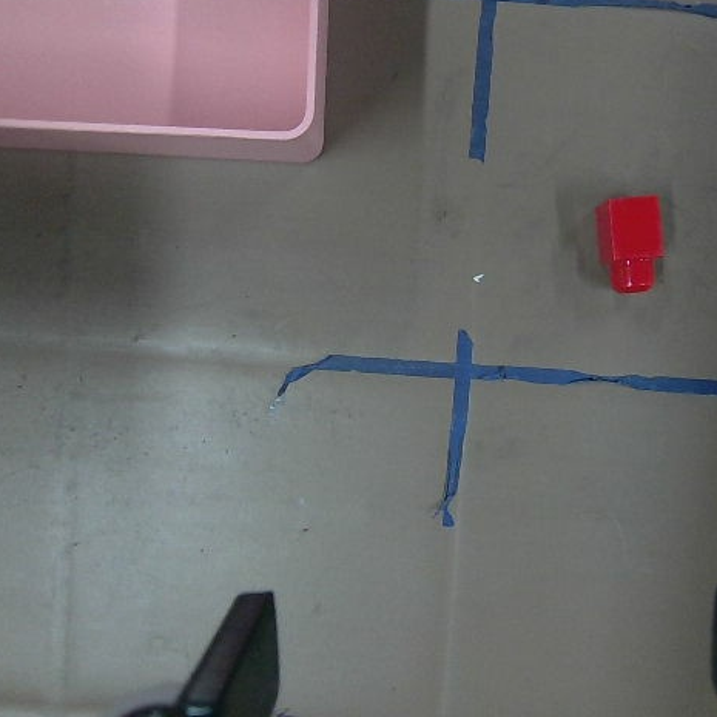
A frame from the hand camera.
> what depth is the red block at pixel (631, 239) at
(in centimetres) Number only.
42.7
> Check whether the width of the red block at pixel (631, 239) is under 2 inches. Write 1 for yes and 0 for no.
1
